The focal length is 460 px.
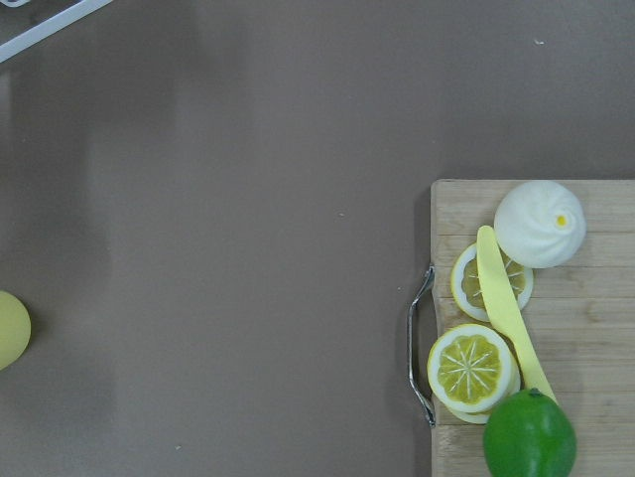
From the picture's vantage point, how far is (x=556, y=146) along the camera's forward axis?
0.371 m

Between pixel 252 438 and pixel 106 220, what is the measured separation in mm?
200

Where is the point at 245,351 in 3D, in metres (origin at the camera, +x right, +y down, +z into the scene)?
(-0.055, 0.084, 0.353)

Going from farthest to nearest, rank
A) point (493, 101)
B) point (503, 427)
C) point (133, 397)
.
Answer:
point (493, 101), point (133, 397), point (503, 427)

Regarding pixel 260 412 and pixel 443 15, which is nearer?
pixel 260 412

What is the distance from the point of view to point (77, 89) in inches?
14.17

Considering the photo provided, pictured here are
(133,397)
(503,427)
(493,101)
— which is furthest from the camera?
(493,101)

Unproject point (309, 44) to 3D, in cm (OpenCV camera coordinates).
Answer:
(-0.7, -15.7, 36.8)

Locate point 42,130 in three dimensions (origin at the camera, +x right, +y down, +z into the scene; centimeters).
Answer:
(-21.4, -8.6, 35.8)

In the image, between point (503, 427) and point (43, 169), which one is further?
point (43, 169)

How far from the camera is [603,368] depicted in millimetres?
328

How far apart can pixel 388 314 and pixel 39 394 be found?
10.66 inches

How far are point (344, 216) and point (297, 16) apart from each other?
165mm

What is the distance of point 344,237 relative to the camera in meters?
0.360

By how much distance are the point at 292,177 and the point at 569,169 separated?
0.728 ft

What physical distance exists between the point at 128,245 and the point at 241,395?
0.143 metres

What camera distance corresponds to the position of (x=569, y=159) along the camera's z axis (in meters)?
0.371

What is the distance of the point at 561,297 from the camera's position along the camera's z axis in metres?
0.331

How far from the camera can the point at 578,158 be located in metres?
0.371

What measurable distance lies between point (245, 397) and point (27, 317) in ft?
0.560

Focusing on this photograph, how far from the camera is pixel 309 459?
34.9 cm

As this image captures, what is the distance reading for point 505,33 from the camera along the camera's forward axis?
37.5 cm
